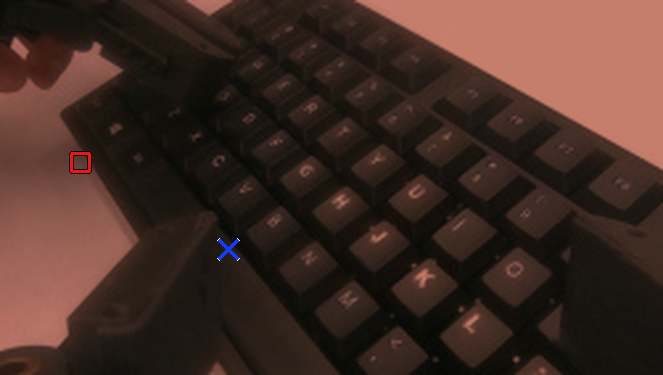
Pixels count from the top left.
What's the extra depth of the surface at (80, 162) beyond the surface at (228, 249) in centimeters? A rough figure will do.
About 7 cm further away.
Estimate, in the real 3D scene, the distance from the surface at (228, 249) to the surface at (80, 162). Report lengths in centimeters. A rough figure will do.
That's roughly 11 cm.
